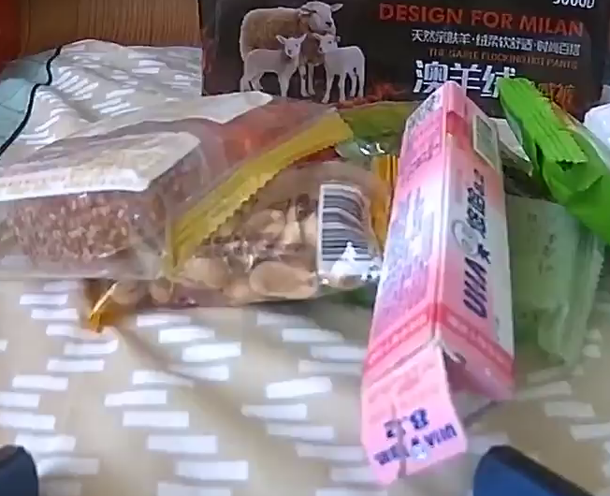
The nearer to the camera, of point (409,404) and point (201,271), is point (409,404).
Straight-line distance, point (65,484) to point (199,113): 10.8 cm.
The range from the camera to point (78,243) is 18.4 cm.
